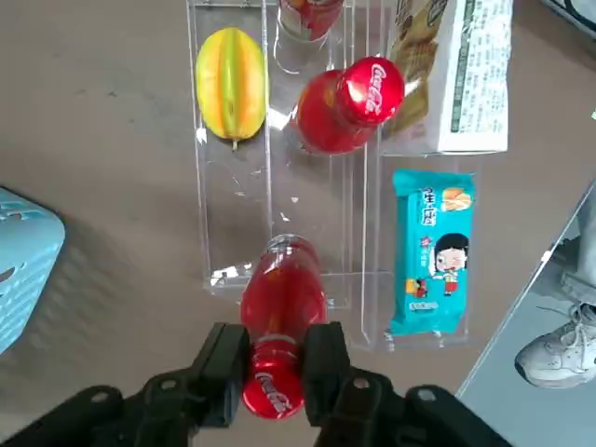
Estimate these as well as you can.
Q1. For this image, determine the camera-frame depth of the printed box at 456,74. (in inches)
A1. 6.6 in

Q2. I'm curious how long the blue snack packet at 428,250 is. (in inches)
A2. 4.6 in

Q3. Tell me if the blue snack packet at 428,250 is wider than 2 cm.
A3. yes

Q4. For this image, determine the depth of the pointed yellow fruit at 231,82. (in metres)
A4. 0.330 m

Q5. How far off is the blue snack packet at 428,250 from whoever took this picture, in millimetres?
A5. 247 mm

